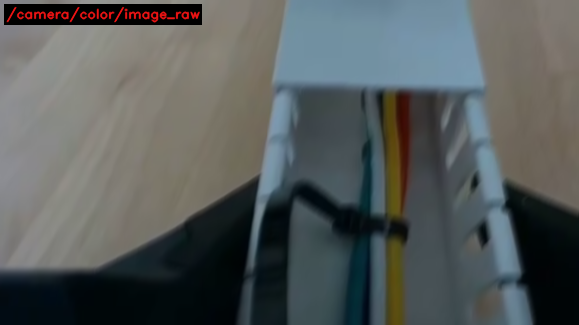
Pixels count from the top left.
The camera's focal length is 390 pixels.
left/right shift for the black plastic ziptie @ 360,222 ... left by 0.006 meters
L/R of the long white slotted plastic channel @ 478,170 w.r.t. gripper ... right
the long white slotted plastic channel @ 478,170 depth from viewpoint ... 0.089 meters
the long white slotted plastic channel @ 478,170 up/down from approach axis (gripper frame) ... up by 0.015 meters
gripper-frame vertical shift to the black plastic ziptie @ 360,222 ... down by 0.007 meters
